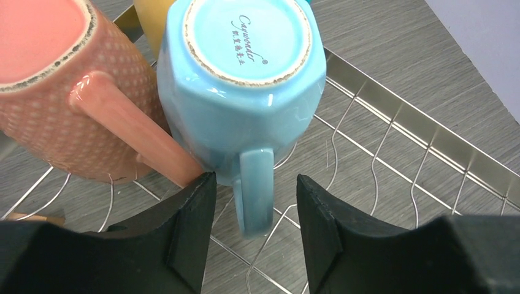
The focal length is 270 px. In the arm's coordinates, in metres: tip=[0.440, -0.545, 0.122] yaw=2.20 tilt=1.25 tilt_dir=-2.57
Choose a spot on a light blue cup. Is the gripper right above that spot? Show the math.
Light blue cup: at (241, 67)
Spot straight below the gripper: (255, 180)
Offset right in the image ~ -0.016 m
Offset up in the image ~ 0.023 m
Image right, in the arm's axes = (cos(yaw), sin(yaw)) = (cos(2.20), sin(2.20)) = (-0.589, 0.808)
Image up, in the arm's axes = (-sin(yaw), cos(yaw)) = (-0.808, -0.589)
Move = offset right * image right + offset up * image up = -0.016 * (-0.589, 0.808) + 0.023 * (-0.808, -0.589) = (-0.009, -0.026) m
Goal = tip + move = (0.440, -0.545) + (-0.009, -0.026) = (0.431, -0.571) m
Length of the move = sqrt((-0.009)**2 + (-0.026)**2) = 0.028 m
Lined up (within 0.02 m)? 0.028 >= 0.02, so no
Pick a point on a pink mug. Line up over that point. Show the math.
Pink mug: at (81, 114)
Spot straight below the gripper: (255, 180)
Offset right in the image ~ -0.075 m
Offset up in the image ~ 0.011 m
Image right, in the arm's axes = (cos(yaw), sin(yaw)) = (cos(2.20), sin(2.20)) = (-0.589, 0.808)
Image up, in the arm's axes = (-sin(yaw), cos(yaw)) = (-0.808, -0.589)
Move = offset right * image right + offset up * image up = -0.075 * (-0.589, 0.808) + 0.011 * (-0.808, -0.589) = (0.035, -0.067) m
Goal = tip + move = (0.440, -0.545) + (0.035, -0.067) = (0.475, -0.612) m
Length of the move = sqrt(0.035**2 + (-0.067)**2) = 0.076 m
Already lined up (within 0.02 m)? 0.076 >= 0.02, so no
